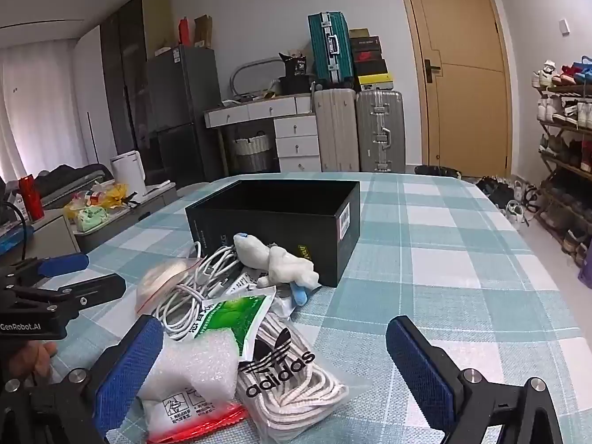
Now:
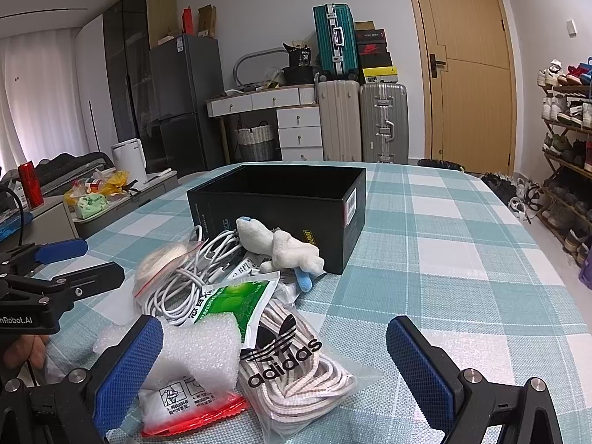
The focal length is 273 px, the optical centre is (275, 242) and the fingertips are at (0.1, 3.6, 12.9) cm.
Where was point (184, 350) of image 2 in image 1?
[185, 363]
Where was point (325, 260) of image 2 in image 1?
[319, 274]
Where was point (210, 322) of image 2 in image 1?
[209, 337]
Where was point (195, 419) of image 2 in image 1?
[197, 427]
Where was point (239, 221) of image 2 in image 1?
[236, 237]
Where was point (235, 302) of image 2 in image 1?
[233, 317]
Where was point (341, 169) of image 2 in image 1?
[335, 184]
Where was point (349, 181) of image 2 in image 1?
[342, 196]
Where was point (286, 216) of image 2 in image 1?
[282, 231]
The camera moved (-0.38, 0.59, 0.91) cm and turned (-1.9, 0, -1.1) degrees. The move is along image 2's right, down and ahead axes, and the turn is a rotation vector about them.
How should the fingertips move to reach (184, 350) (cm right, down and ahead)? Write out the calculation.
Same point in image 1: (185, 363)
Lens distortion: too large to triangulate
Estimated depth ≈ 12.4 cm
Right of the camera ≈ -4.6 cm
Down from the camera ≈ 5.4 cm
Offset = (right, down, depth) - fingertips = (-4.6, 5.4, 12.4) - (0.1, 3.6, 12.9) = (-4.7, 1.8, -0.5) cm
Between the fingers? maybe
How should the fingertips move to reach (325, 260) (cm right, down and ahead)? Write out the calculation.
Same point in image 1: (319, 274)
Lens distortion: small
Corrected for the turn = (319, 274) rotated by (1.9, 0, 1.1) degrees = (318, 266)
Disparity in x = 318 - 325 = -7 px, too small to triangulate
Estimated depth ≈ 24.9 cm
Right of the camera = (x - centre x) * depth / focal length = (325 - 275) * 24.9 / 273 = 4.6 cm
Down from the camera = (y - centre y) * depth / focal length = (260 - 242) * 24.9 / 273 = 1.6 cm
Offset = (right, down, depth) - fingertips = (4.6, 1.6, 24.9) - (0.1, 3.6, 12.9) = (4.5, -2.0, 12.0) cm
Between the fingers? no
